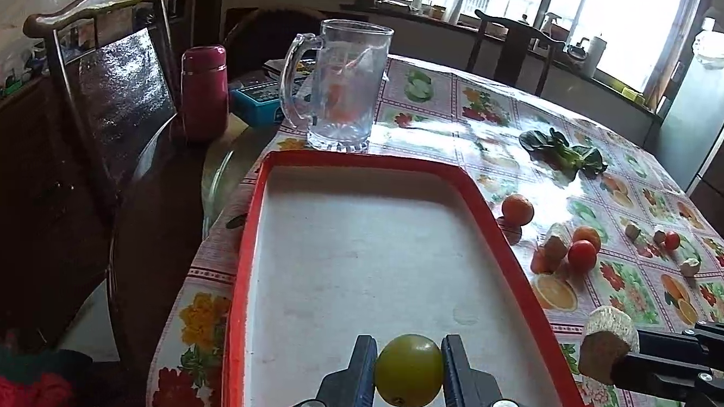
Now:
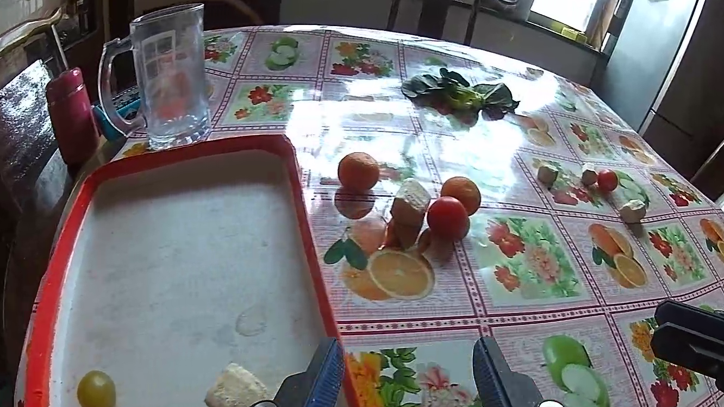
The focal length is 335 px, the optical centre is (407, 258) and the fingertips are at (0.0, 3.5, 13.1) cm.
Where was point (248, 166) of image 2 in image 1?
[424, 186]
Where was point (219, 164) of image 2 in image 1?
[395, 178]
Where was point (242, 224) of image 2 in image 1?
[431, 233]
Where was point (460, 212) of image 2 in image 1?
[593, 253]
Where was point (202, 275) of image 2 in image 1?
[404, 270]
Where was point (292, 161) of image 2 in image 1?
[474, 191]
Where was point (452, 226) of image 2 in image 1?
[586, 263]
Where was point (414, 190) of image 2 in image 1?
[563, 232]
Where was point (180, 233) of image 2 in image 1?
[372, 231]
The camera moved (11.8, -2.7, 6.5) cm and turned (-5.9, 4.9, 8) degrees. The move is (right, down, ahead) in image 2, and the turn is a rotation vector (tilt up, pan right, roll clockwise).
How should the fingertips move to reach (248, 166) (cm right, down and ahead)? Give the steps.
Match in image 1: (424, 186)
Lens distortion: too large to triangulate
Estimated depth: about 26.9 cm
Right of the camera: about -14.3 cm
Down from the camera: about -8.3 cm
From the fingertips = (right, down, depth) - fingertips = (-14.3, -8.3, 26.9) - (0.0, 3.5, 13.1) = (-14.3, -11.8, 13.8) cm
Is that point where the fingertips would close? no
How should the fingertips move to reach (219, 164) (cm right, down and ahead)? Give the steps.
Match in image 1: (395, 178)
Lens distortion: too large to triangulate
Estimated depth: about 26.0 cm
Right of the camera: about -17.0 cm
Down from the camera: about -8.5 cm
From the fingertips = (right, down, depth) - fingertips = (-17.0, -8.5, 26.0) - (0.0, 3.5, 13.1) = (-17.0, -12.0, 12.9) cm
Is that point where the fingertips would close? no
